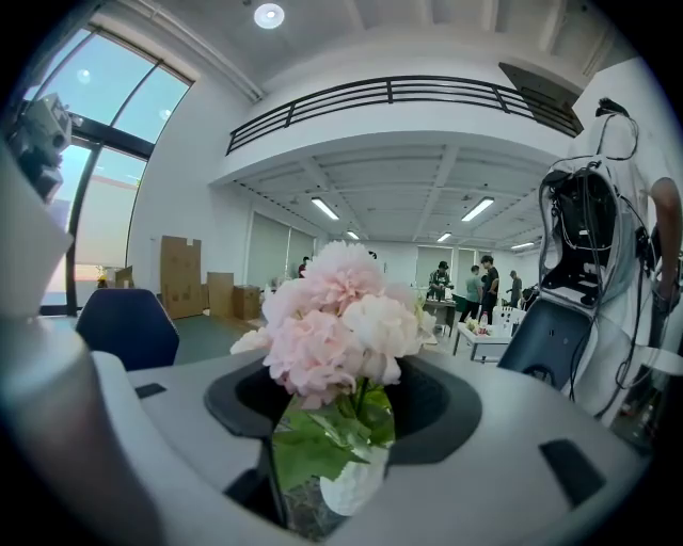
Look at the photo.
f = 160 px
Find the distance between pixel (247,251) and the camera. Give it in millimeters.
Pixel (247,251) sits about 3592 mm away.
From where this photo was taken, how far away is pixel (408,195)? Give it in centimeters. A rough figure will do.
Roughly 307 cm from the viewpoint.
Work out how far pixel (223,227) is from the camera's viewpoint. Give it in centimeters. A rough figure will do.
Roughly 295 cm.
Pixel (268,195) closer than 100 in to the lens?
nope
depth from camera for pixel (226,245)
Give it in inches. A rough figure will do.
Roughly 122 in.
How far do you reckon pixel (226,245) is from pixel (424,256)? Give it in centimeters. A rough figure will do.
roughly 606 cm
